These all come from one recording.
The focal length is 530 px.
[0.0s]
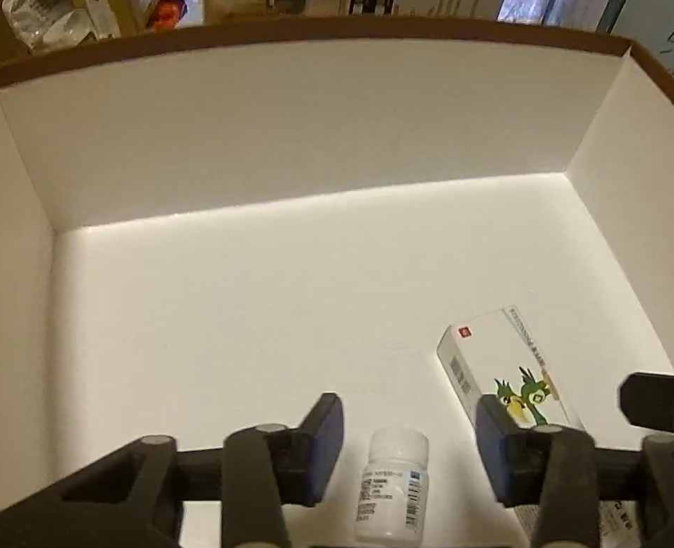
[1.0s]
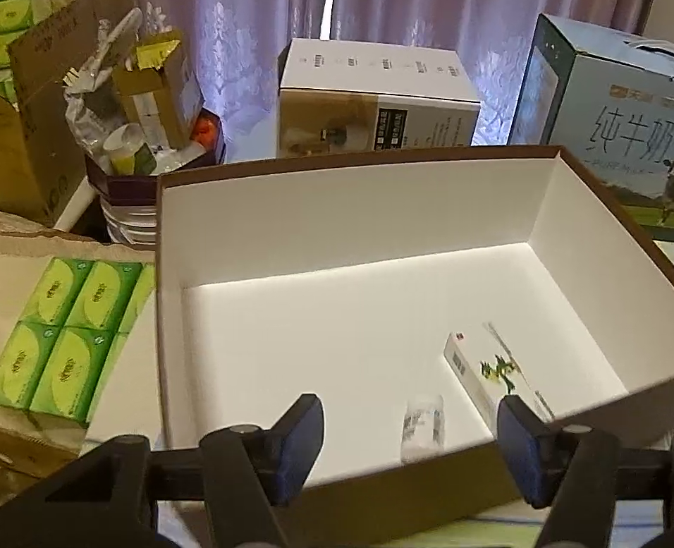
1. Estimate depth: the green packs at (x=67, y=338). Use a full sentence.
The green packs at (x=67, y=338) is at a depth of 61.7 cm.
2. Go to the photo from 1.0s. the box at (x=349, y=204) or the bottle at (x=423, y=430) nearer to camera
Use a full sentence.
Of the two, the box at (x=349, y=204) and the bottle at (x=423, y=430), the one nearest the camera is the bottle.
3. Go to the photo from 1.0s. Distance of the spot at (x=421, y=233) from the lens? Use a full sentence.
The spot at (x=421, y=233) appears at a camera distance of 46.1 cm.
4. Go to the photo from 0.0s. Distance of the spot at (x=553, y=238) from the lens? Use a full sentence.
Along the camera's viewing axis, the spot at (x=553, y=238) is 30.8 cm out.
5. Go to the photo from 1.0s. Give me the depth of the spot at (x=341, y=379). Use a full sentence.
Measured from the camera, the spot at (x=341, y=379) is 38.5 cm away.
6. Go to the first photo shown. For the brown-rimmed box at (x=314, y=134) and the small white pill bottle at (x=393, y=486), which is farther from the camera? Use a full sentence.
Given the brown-rimmed box at (x=314, y=134) and the small white pill bottle at (x=393, y=486), the farther one from the lens is the brown-rimmed box.
